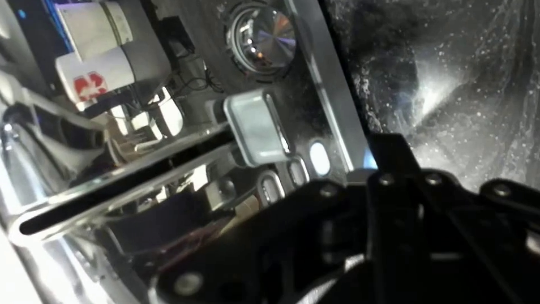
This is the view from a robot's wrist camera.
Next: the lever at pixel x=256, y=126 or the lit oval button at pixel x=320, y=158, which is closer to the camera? The lever
